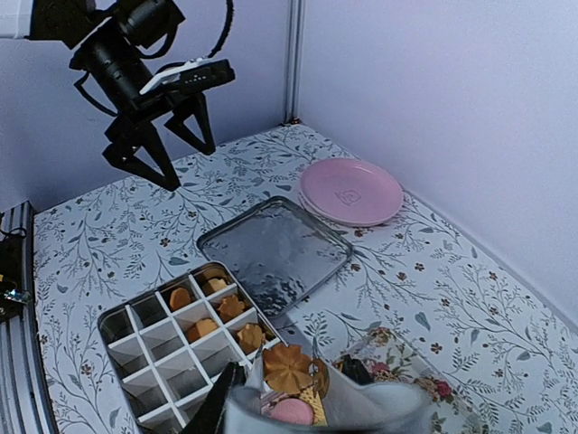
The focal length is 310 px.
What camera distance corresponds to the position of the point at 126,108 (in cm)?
26.8

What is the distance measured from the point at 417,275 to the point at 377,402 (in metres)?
0.425

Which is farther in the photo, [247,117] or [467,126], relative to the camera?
[247,117]

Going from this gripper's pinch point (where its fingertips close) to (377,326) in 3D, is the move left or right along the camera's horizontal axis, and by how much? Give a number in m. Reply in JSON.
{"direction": "right", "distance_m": 0.115}

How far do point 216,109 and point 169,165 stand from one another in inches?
18.91

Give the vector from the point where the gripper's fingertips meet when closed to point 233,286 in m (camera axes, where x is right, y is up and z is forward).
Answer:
(-0.070, -0.034, 0.271)

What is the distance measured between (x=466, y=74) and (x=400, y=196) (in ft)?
0.837

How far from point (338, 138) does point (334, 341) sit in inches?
20.65

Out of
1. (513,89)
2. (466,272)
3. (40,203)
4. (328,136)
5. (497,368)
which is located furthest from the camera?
(328,136)

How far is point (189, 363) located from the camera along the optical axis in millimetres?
311

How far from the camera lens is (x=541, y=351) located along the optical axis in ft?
1.094

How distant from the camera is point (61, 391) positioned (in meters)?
0.271

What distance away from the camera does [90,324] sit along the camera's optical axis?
0.349m

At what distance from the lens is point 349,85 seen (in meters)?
0.647

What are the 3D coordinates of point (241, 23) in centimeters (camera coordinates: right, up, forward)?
(-11.3, 44.6, 61.6)

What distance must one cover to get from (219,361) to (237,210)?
0.907 ft

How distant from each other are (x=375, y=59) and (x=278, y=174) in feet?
1.035

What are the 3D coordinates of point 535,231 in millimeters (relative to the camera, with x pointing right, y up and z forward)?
(422, -29, 414)

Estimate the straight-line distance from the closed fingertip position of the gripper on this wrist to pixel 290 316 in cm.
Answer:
30.9

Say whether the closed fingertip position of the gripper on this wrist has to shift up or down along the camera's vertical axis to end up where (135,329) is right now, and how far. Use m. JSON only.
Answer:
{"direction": "down", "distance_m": 0.078}

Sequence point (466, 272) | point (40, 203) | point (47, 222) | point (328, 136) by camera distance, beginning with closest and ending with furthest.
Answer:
point (466, 272), point (47, 222), point (40, 203), point (328, 136)

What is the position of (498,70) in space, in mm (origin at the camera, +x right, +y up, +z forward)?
(330, 228, 374)

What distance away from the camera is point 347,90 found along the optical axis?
662mm

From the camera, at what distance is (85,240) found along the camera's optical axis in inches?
18.09

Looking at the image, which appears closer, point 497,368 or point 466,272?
point 497,368

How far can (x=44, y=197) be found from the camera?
0.554m

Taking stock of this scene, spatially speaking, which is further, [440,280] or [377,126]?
[377,126]
